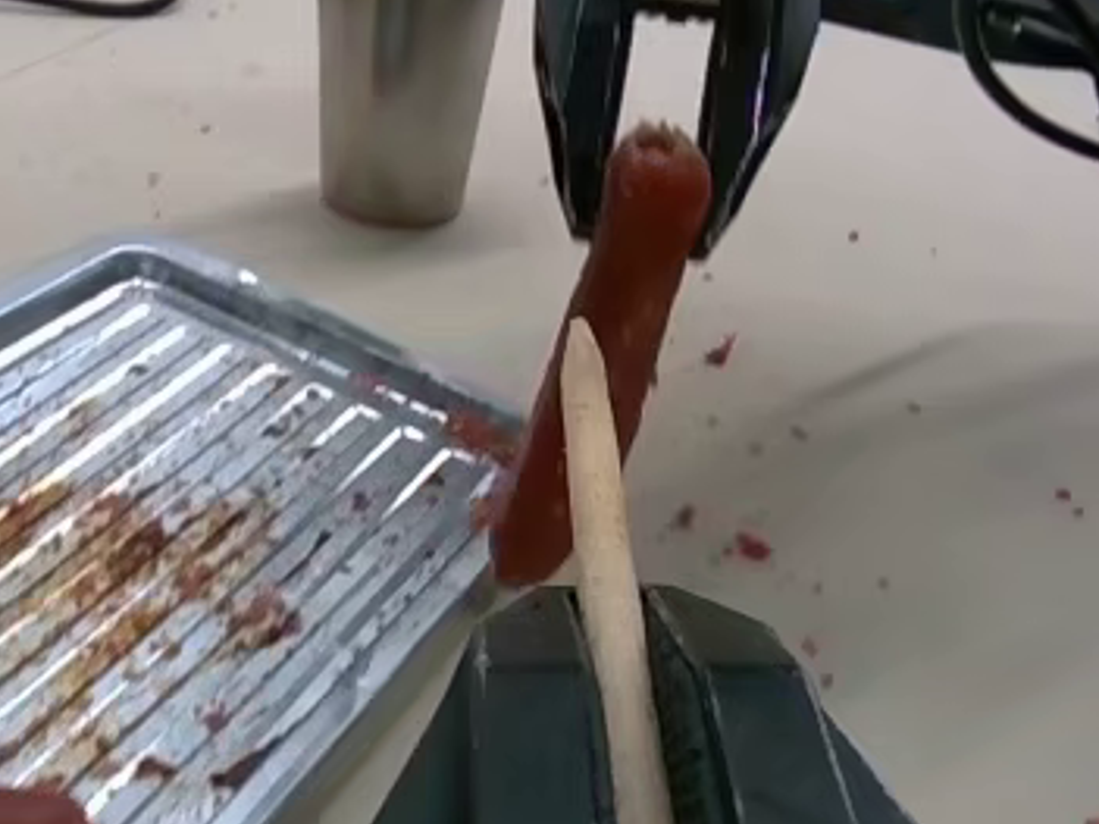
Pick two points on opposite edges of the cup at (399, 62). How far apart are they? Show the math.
Real size ≈ 5.2 cm
Endpoints: (320, 62), (490, 62)
Apparent size = 490 - 320 = 170 px
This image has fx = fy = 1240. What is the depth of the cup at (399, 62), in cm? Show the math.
Depth = focal length · real size / apparent size = 1240 · 5.2 / 170 = 37.9 cm
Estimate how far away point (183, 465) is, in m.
0.273
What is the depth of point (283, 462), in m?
0.280
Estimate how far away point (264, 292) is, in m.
0.324
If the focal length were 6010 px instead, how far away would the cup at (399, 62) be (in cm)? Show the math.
Depth = focal length · real size / apparent size = 6010 · 5.2 / 170 = 183.8 cm
